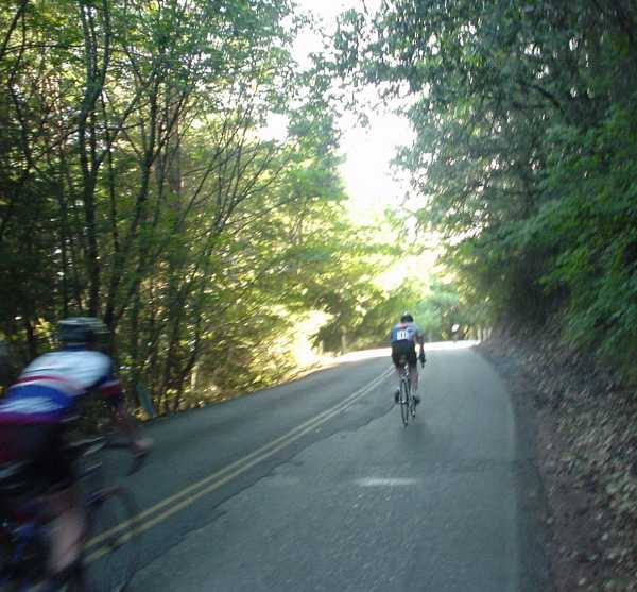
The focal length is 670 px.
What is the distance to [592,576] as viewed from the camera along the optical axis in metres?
4.74

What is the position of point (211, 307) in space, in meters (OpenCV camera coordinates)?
(-2.85, 0.31, 18.05)

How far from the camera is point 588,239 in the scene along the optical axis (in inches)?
329

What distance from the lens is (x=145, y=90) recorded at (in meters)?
13.3

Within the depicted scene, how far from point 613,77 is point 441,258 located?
1013 centimetres

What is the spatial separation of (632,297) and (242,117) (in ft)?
40.4

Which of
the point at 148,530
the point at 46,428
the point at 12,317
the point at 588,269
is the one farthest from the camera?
the point at 12,317

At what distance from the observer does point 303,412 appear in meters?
13.4

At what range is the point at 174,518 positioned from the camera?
6.55 metres

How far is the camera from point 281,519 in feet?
21.1

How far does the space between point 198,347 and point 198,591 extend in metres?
13.5

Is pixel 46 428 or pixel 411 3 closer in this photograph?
pixel 46 428

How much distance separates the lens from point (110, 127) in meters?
13.4

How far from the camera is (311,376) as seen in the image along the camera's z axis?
907 inches

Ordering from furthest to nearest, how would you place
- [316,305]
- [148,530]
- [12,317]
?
[316,305]
[12,317]
[148,530]

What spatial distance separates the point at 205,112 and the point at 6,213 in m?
6.04

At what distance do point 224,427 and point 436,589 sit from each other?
309 inches

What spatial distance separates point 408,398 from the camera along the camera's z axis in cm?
1158

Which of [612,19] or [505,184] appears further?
[505,184]

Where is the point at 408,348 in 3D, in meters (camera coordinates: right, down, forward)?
(1.63, 0.95, 12.27)

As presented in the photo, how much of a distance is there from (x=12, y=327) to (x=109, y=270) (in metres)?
2.17

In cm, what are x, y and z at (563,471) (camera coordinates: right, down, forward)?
(275, 197, 759)

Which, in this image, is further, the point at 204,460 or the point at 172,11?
the point at 172,11
